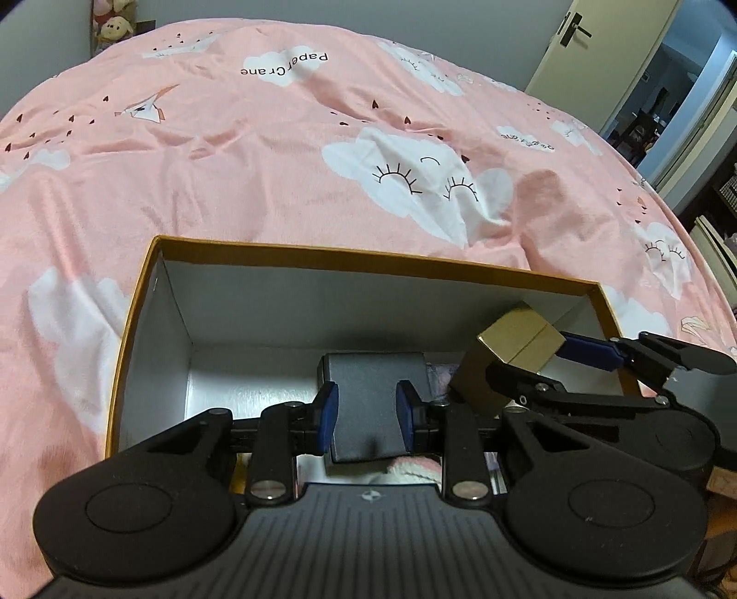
Prompt: Looking at this photo, would you say point [599, 73] is nearer to the camera than the pink cloud-print bedspread at [231, 161]?
Response: No

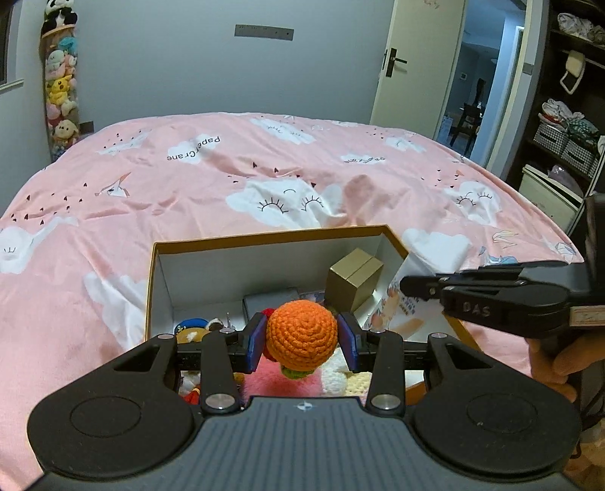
Prompt: Looking at this photo, would you say the open cardboard box at [265, 237] is nearer to the camera than the open door at [416, 63]?
Response: Yes

